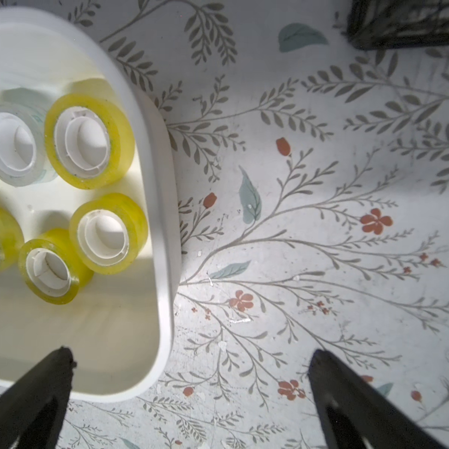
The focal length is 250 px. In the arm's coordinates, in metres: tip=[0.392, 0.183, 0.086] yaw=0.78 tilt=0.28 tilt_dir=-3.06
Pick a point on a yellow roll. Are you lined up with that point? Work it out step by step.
Yellow roll: at (88, 131)
Where the gripper would land: (222, 267)
Offset right in the picture ≈ -0.081 m
Offset up in the picture ≈ 0.080 m
Picture right, in the arm's axes = (cos(yaw), sin(yaw)) = (cos(0.78), sin(0.78)) = (0.711, 0.703)
Picture up, in the arm's axes = (-sin(yaw), cos(yaw)) = (-0.703, 0.711)
Move = offset right * picture right + offset up * picture up = -0.081 * (0.711, 0.703) + 0.080 * (-0.703, 0.711) = (-0.114, 0.000) m
Goal = tip + move = (0.392, 0.183) + (-0.114, 0.000) = (0.278, 0.183) m
Distance to move = sqrt((-0.114)^2 + 0.000^2) = 0.114 m
Lined up (within 0.02 m)? 0.114 >= 0.02, so no
